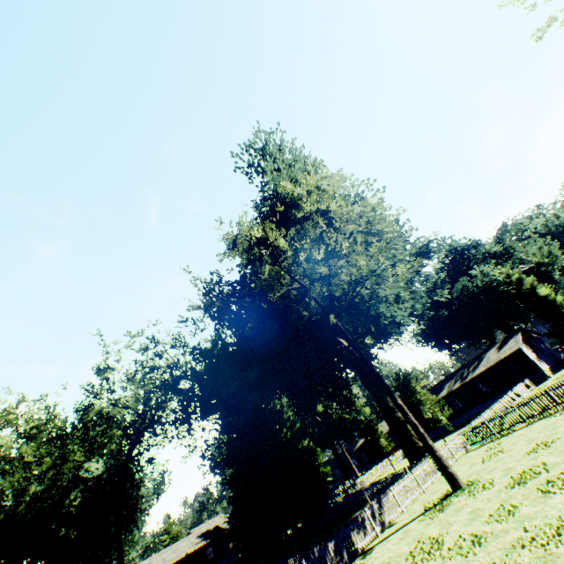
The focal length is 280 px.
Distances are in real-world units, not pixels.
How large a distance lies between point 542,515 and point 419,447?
22987mm

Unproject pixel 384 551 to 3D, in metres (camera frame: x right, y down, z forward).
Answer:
(4.60, 12.06, 12.63)

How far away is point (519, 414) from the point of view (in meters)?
20.2

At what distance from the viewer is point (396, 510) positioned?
16.5 meters

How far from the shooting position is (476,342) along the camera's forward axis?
54.8 meters

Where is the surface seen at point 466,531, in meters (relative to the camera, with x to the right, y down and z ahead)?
(6.48, 8.76, 9.89)

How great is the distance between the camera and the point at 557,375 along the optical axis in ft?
109

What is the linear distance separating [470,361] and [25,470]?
6000cm

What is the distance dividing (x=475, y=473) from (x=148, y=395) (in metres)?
22.7

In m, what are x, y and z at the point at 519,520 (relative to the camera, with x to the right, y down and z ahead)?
(7.26, 7.29, 8.62)

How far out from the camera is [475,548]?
8.56 meters

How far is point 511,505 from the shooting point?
31.7 feet

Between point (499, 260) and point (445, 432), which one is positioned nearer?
point (445, 432)

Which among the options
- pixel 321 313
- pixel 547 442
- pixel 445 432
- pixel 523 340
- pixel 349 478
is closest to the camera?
pixel 547 442

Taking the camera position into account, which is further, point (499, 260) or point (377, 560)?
point (499, 260)

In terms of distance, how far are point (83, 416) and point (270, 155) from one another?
32.4 meters

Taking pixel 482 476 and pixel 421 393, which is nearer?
pixel 482 476

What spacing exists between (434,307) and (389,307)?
135 feet

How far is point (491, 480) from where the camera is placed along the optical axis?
13.0m

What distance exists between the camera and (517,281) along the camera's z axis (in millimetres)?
44625

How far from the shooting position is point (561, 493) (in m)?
8.66

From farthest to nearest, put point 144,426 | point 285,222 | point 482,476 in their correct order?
point 144,426 → point 285,222 → point 482,476

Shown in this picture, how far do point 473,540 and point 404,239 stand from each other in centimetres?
3621
